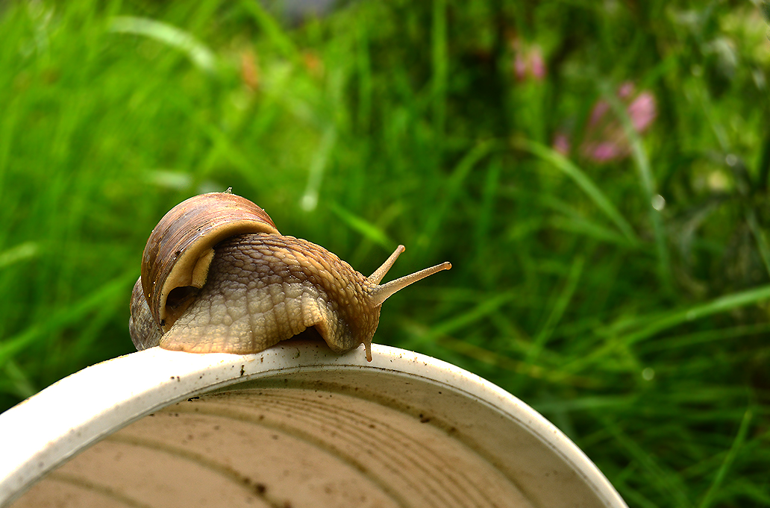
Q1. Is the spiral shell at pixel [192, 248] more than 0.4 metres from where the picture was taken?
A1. no

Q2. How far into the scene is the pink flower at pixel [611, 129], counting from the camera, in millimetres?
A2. 432

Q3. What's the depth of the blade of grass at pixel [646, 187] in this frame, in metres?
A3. 0.357

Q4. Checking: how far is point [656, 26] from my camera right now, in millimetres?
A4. 391

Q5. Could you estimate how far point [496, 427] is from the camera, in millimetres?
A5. 232

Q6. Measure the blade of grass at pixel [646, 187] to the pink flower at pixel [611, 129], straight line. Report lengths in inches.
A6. 3.2

